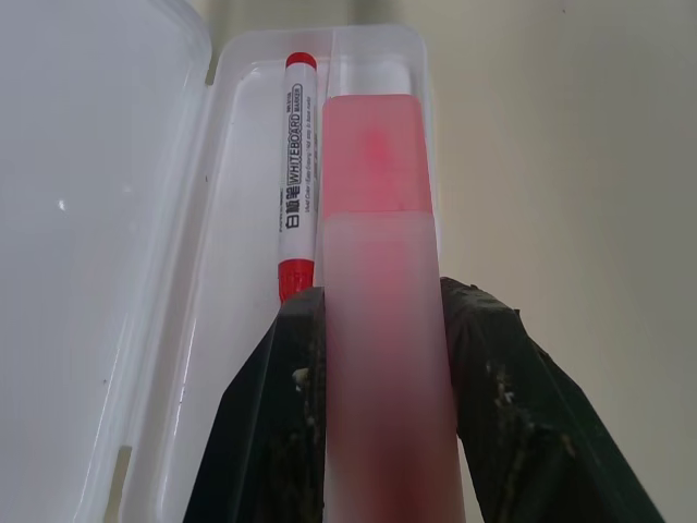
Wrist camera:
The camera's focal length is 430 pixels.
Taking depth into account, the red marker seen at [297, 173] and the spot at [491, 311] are ninety-seven millimetres apart.
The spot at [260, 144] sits one hundred seventy-three millimetres from the camera.
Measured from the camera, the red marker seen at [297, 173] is one hundred fifty-three millimetres away.
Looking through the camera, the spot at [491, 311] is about seventy-six millimetres away.
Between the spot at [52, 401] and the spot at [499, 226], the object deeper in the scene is the spot at [499, 226].
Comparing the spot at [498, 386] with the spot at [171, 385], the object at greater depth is the spot at [171, 385].
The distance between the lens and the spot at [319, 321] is eighty-one millimetres.
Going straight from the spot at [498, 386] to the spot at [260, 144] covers one hundred forty millimetres.
